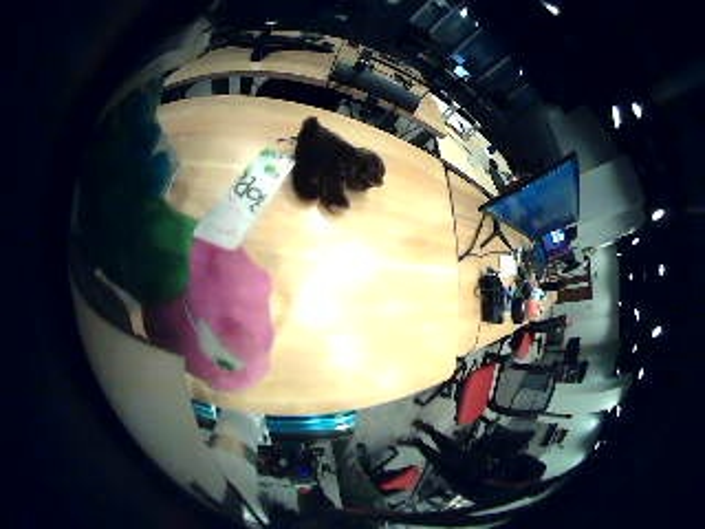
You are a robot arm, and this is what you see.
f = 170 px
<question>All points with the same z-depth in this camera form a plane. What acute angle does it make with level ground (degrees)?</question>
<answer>21</answer>
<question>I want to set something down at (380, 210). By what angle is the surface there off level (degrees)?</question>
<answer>0</answer>
